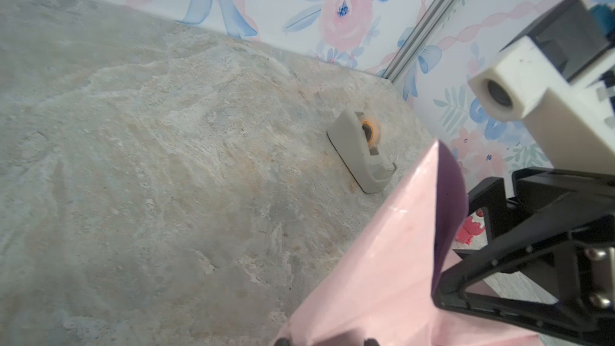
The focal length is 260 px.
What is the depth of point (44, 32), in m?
0.242
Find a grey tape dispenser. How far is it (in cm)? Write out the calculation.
Location: (359, 151)
Edge pixels: (341, 112), (388, 184)
Size in pixels = √((388 − 341)² + (184 − 112)²) = 86 px
True size ≈ 11.8 cm
Depth = focal length × true size / size in pixels = 260 × 11.8 / 86 = 35.7 cm
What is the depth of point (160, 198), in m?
0.217
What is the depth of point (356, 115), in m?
0.376
